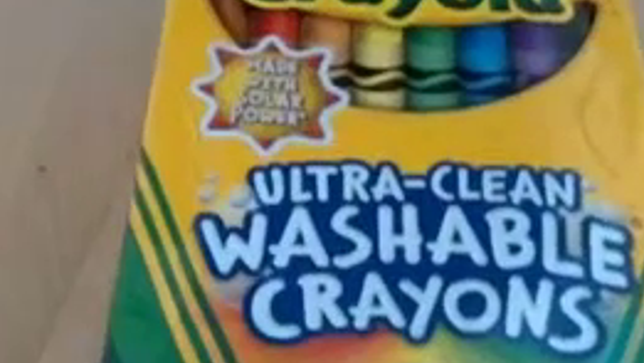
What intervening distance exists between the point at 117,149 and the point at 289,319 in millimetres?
60

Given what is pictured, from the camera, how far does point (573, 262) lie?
97mm

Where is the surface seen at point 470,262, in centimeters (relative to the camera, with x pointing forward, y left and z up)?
(9.7, -1.8, -1.0)

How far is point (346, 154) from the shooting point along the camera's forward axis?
0.106 m

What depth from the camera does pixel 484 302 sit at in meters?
0.093

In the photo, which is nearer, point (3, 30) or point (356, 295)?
point (356, 295)

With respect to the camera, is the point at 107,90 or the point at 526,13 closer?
the point at 526,13

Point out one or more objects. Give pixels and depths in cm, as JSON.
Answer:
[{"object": "flat yellow-and-green cardboard crayon box", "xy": [410, 267], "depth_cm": 9.6}]

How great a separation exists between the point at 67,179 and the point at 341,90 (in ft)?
0.166

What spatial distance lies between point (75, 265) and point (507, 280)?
0.067m

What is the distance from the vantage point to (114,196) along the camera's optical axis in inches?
5.17

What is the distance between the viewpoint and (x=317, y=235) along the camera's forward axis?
9.8cm

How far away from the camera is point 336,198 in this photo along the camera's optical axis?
10.1 centimetres

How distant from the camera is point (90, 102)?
0.468 ft

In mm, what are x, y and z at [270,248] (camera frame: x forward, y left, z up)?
(97, 6, -8)

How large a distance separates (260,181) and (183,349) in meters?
0.025

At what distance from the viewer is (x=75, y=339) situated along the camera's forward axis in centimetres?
11.6

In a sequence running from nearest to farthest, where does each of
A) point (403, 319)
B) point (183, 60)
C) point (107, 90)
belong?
point (403, 319), point (183, 60), point (107, 90)
